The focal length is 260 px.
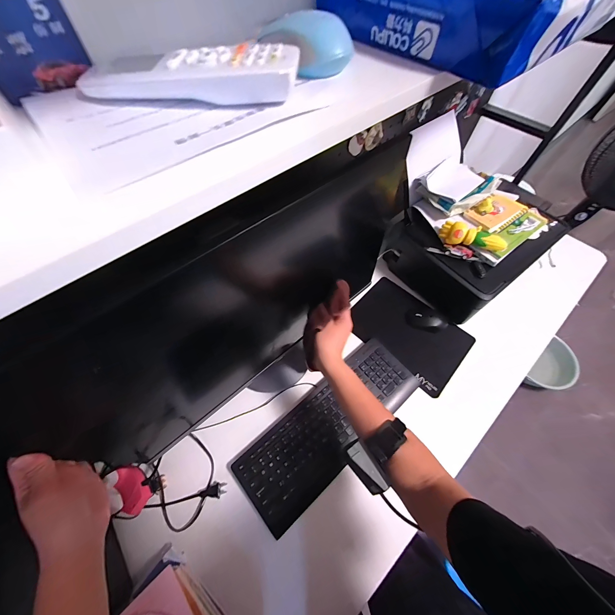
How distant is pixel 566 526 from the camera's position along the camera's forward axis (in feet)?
3.584

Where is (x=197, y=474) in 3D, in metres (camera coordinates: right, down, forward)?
(-0.219, 0.333, 0.517)

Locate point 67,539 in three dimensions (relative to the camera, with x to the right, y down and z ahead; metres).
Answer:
(-0.227, 0.220, 0.246)

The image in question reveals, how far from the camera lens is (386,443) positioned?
0.368 meters

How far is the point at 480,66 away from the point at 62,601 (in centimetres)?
58.9

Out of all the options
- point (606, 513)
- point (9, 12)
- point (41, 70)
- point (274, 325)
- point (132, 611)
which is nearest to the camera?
point (9, 12)

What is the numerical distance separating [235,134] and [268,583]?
64.9cm

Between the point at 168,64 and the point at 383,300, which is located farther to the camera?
the point at 383,300

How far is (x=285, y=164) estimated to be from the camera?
0.616 feet

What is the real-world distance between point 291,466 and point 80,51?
0.616 m

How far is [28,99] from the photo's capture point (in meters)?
0.194

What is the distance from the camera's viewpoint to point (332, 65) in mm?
217

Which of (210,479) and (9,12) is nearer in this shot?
(9,12)

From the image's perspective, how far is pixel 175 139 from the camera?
0.576 feet

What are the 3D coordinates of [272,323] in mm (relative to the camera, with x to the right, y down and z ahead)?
(-91, 41, 671)

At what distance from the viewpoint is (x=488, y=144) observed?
1108mm

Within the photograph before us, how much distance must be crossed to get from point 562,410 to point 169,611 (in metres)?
1.702

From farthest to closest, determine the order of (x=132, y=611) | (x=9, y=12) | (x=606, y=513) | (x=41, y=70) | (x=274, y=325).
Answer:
(x=606, y=513) > (x=274, y=325) > (x=132, y=611) > (x=41, y=70) > (x=9, y=12)

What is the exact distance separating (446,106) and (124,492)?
107.0 centimetres

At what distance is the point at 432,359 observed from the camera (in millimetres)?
632

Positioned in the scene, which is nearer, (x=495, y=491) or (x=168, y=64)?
(x=168, y=64)

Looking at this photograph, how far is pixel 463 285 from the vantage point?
0.591 metres

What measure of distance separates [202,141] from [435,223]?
61.0 centimetres
